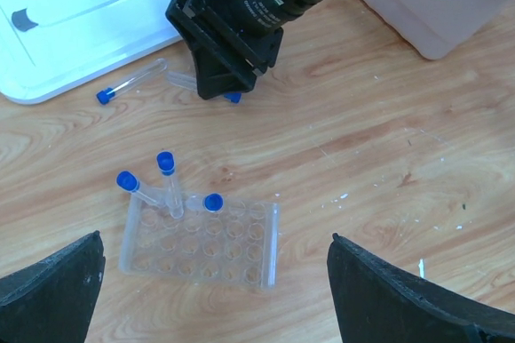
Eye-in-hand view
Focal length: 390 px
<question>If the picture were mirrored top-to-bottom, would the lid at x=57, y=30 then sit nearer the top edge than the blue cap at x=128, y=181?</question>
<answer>no</answer>
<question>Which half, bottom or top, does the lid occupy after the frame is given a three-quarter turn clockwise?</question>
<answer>bottom</answer>
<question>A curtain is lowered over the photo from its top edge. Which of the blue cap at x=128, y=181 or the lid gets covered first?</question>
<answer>the lid</answer>
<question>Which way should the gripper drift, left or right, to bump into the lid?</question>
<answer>left</answer>
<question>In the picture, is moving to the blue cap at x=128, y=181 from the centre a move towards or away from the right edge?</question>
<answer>away from</answer>
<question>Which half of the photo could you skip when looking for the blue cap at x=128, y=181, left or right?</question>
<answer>right</answer>
